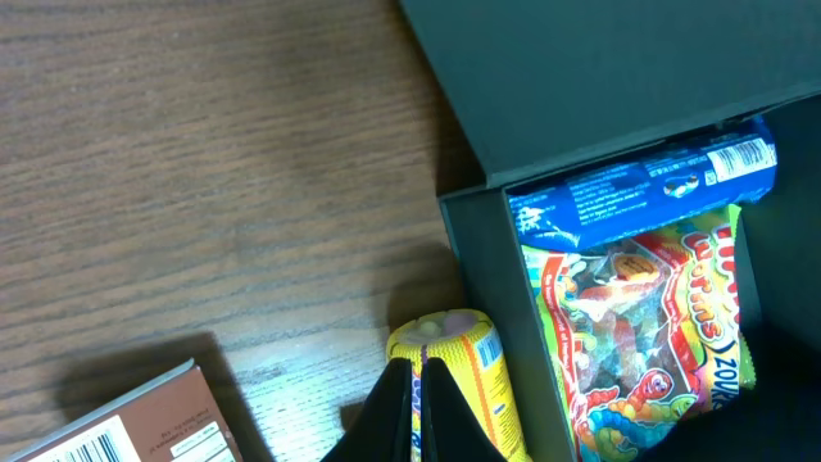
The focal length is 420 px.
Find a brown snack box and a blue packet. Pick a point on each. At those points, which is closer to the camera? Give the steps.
Brown snack box: pixel (160, 425), depth: about 18.1 cm
Blue packet: pixel (697, 175), depth: about 21.3 cm
Depths: 18.1 < 21.3
Closer: brown snack box
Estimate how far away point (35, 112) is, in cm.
19.7
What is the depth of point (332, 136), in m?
0.224
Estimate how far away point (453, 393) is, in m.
0.075
